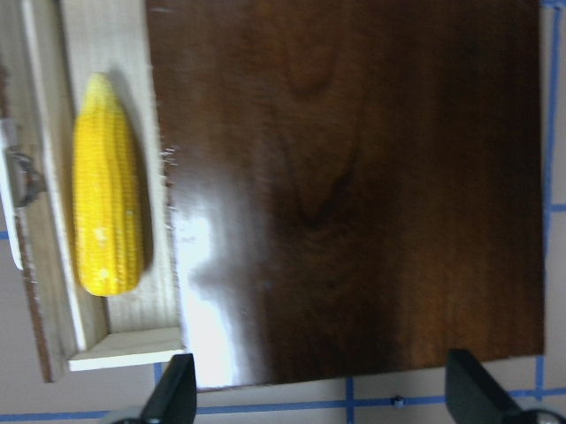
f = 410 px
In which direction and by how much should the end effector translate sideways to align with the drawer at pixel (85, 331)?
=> 21 centimeters left.
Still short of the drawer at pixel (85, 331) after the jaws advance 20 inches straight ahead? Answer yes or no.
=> No.
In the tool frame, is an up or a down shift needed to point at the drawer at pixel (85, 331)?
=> Down.
